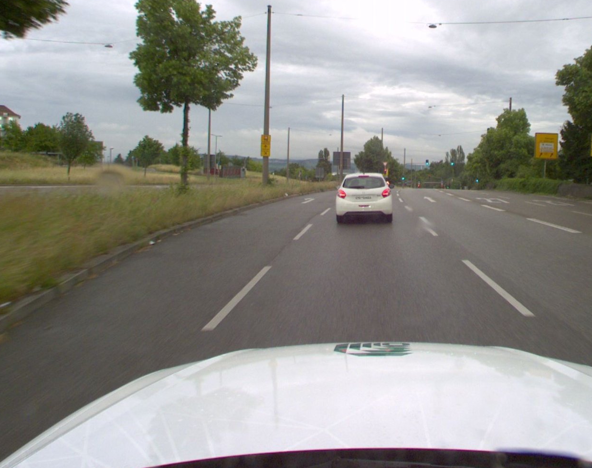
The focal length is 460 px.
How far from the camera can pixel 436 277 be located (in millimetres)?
6442

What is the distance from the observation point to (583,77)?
22.0 m

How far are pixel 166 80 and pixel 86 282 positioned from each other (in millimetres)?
12277

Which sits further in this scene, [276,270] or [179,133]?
[179,133]

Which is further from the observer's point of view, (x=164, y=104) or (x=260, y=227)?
(x=164, y=104)

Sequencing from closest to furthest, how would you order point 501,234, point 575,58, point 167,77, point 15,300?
1. point 15,300
2. point 501,234
3. point 167,77
4. point 575,58

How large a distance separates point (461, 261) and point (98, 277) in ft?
18.4

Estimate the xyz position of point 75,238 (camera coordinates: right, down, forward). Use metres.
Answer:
(-3.26, 0.01, 7.68)

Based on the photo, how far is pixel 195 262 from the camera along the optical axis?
842 cm

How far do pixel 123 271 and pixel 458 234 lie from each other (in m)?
6.96

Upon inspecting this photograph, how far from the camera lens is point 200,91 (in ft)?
56.2

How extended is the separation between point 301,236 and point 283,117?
20013 mm

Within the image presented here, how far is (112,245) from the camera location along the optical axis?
934 centimetres

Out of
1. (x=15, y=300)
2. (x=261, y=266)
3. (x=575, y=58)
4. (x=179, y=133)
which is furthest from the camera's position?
(x=575, y=58)

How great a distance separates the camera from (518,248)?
8448mm

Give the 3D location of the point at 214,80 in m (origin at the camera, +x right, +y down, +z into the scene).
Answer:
(-3.02, -5.74, 17.54)

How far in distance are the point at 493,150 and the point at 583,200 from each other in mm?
29989

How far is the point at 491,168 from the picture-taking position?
51.4 m

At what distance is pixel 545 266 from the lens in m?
6.89

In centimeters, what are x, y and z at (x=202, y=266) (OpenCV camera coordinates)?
(-148, 48, 813)

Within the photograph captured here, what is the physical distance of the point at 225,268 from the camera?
785 centimetres

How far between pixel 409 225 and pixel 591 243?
182 inches

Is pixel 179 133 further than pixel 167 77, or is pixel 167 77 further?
pixel 179 133
